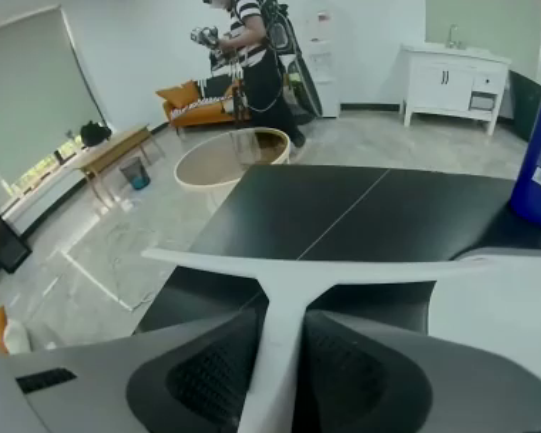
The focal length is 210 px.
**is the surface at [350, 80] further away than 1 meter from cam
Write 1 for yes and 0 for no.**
1

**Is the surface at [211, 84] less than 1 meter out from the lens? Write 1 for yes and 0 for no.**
0

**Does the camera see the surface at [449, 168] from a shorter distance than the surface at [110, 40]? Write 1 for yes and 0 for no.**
1

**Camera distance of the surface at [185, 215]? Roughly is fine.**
1.5 meters

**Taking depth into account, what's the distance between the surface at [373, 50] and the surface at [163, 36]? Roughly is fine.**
2.9 meters

